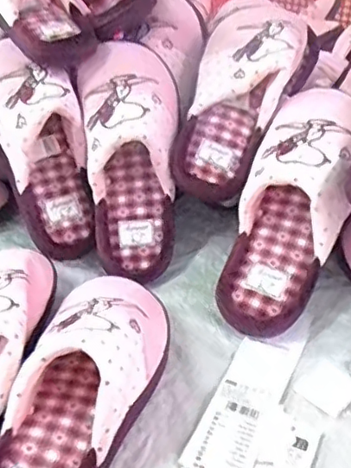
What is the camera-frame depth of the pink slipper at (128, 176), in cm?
59.0
